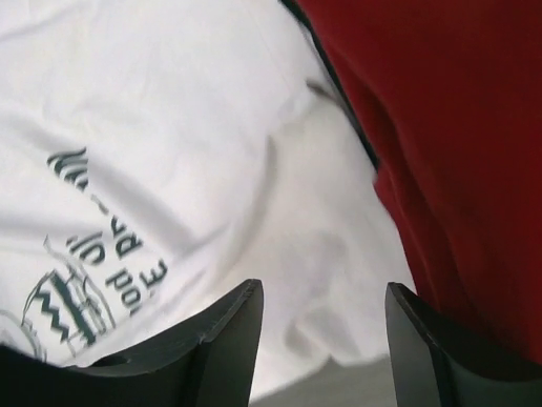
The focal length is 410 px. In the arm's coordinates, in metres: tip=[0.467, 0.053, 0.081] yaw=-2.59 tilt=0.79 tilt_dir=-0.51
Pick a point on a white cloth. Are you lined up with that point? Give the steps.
White cloth: pixel (151, 185)
Where the gripper would land if lowered vertically: (380, 256)
Offset right in the image: about -0.150 m
Offset up in the image: about 0.030 m
Image right, in the arm's axes = (cos(yaw), sin(yaw)) = (cos(-2.59), sin(-2.59)) = (-0.852, -0.524)
Image up, in the arm's axes = (-sin(yaw), cos(yaw)) = (0.524, -0.852)
Move = offset right * image right + offset up * image up = -0.150 * (-0.852, -0.524) + 0.030 * (0.524, -0.852) = (0.144, 0.053) m
Target = tip + move = (0.467, 0.053) + (0.144, 0.053) = (0.611, 0.106) m
Distance to move = sqrt(0.144^2 + 0.053^2) = 0.153 m
Lined up (within 0.02 m)? 0.153 >= 0.02, so no
